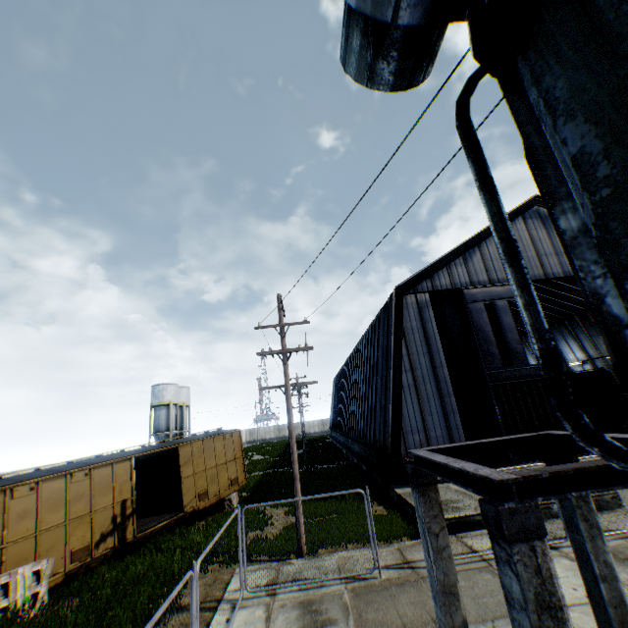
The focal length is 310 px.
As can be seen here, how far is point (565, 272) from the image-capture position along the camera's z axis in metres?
21.0

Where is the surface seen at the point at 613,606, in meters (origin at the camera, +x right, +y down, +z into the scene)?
(3.89, 3.80, 4.08)

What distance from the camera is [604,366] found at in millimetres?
32156

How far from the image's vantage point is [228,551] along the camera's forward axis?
11.6m

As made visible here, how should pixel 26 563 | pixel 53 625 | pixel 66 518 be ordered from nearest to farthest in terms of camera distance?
pixel 53 625 → pixel 26 563 → pixel 66 518

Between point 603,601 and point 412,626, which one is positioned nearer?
point 603,601

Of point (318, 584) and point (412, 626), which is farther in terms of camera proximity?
point (318, 584)

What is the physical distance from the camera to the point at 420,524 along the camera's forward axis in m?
4.47

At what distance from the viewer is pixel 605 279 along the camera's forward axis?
106 centimetres

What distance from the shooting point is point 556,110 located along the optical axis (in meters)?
1.55

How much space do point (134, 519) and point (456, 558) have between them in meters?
12.4

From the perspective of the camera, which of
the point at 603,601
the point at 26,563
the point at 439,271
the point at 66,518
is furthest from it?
the point at 439,271

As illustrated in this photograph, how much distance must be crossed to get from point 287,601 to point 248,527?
726 centimetres

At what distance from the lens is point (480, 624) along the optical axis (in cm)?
630

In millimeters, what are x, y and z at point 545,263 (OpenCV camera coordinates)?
(15593, -3410, 21188)

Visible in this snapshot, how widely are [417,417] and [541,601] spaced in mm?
16574

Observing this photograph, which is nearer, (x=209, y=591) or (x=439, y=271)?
(x=209, y=591)

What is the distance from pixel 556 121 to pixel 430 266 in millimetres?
20529

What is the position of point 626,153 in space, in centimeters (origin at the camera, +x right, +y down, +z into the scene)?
(125, -64, 126)

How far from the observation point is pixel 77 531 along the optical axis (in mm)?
11281

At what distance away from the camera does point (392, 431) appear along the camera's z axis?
17.3 meters

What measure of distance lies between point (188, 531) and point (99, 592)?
4.16 m

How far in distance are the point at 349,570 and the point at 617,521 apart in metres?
8.75
